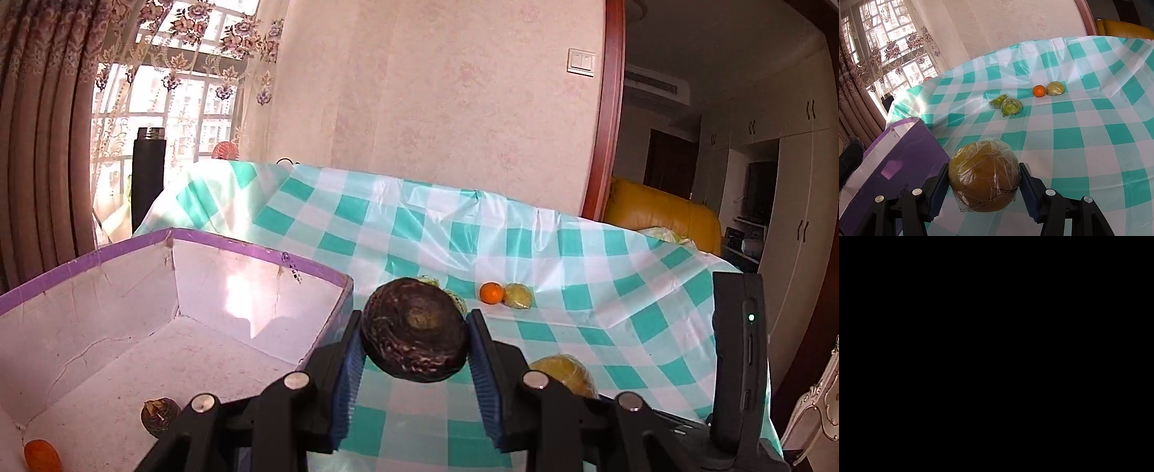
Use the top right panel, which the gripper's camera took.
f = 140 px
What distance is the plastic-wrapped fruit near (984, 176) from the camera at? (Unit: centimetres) 8.8 centimetres
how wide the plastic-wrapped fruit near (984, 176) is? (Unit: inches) 2.2 inches
